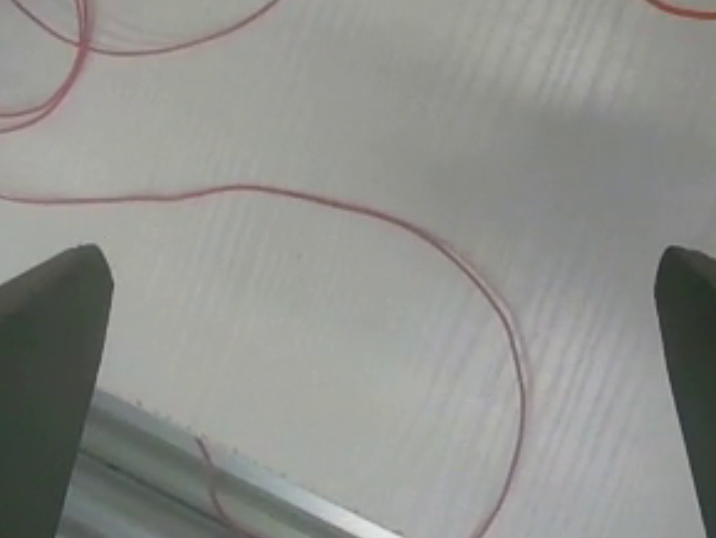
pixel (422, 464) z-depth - 0.310m
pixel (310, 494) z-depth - 0.325m
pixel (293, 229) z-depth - 0.305m
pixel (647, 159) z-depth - 0.270m
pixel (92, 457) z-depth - 0.348m
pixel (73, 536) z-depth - 0.354m
